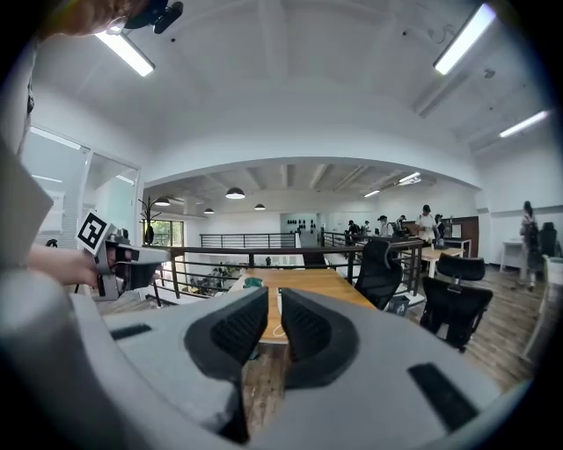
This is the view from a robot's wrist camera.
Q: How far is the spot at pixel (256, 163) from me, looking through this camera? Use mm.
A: 1723 millimeters
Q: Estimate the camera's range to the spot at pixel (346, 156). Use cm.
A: 150.9 centimeters
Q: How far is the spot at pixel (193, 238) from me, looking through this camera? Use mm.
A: 6886 millimeters
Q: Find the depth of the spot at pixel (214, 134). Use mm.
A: 1701 millimeters
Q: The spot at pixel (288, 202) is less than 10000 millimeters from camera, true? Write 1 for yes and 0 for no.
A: 1
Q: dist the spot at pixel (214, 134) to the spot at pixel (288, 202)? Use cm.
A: 571.5 centimeters
